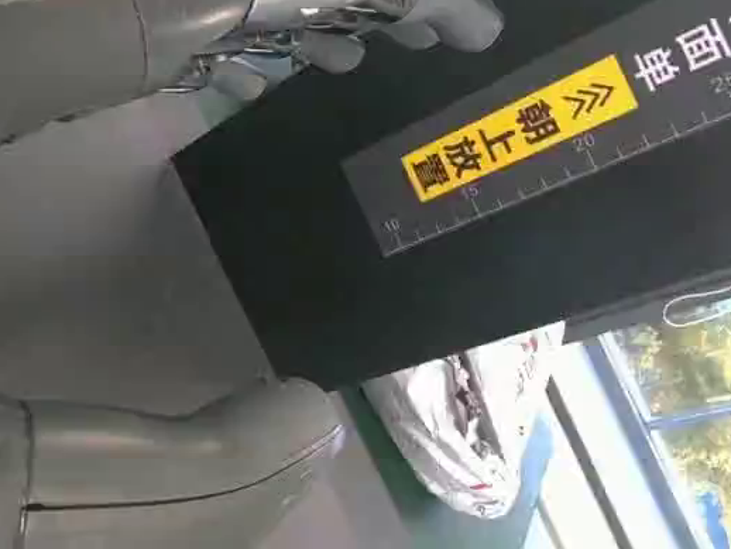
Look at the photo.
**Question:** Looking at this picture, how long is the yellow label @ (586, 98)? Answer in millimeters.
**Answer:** That's around 94 mm.

